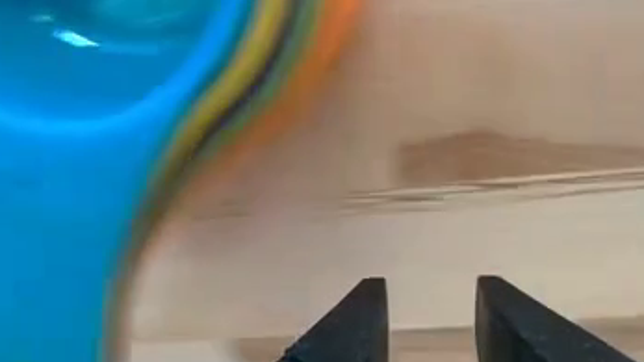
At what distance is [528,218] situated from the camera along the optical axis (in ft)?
0.520

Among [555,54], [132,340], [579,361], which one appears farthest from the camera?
[132,340]

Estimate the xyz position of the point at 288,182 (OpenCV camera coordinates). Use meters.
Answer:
(-0.009, 0.001, 0.168)

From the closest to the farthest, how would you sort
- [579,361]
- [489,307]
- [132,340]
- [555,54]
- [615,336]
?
1. [579,361]
2. [489,307]
3. [555,54]
4. [615,336]
5. [132,340]

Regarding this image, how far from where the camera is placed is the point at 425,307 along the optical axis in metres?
0.172

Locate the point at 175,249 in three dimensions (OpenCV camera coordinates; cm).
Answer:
(-4.2, 2.0, 18.1)

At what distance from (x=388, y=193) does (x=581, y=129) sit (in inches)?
2.09

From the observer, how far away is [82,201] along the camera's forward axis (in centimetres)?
10.0

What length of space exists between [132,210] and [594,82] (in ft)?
0.367

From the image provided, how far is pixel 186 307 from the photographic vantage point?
0.187m

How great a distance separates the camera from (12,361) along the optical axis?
117 mm

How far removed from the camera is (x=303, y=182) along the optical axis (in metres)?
0.167

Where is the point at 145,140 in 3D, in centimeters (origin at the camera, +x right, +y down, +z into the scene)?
(-2.6, -0.6, 9.4)

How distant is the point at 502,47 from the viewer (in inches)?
5.76

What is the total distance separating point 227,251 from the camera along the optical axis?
17.8 centimetres

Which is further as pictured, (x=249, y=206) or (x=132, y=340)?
(x=132, y=340)

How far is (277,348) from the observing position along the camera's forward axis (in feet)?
0.609

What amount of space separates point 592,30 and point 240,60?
9.5 cm

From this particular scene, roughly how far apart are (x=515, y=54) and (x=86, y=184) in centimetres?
10.2

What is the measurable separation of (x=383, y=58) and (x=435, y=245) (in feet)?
0.175

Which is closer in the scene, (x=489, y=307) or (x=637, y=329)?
(x=489, y=307)

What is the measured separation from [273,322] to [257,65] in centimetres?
10.9

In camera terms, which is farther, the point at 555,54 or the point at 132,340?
the point at 132,340
